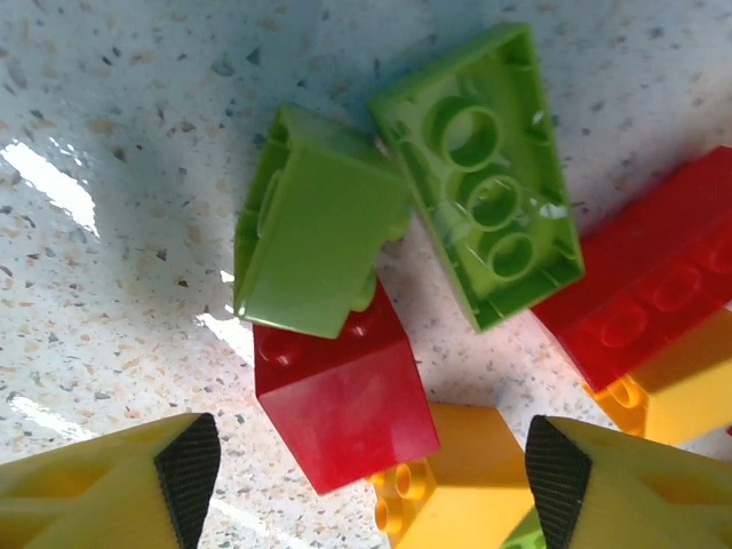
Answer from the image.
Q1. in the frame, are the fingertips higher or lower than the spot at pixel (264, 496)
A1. higher

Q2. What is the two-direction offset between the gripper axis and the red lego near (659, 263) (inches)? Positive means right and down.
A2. (2.7, -1.1)

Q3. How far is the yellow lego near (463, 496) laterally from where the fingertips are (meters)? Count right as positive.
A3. 0.025

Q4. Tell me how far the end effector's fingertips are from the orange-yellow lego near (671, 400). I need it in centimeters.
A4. 8.7

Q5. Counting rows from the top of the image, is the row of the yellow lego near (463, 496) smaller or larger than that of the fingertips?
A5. larger

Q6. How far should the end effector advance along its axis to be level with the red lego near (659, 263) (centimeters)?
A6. 2.8

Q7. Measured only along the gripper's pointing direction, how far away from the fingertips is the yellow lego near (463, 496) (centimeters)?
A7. 1.3

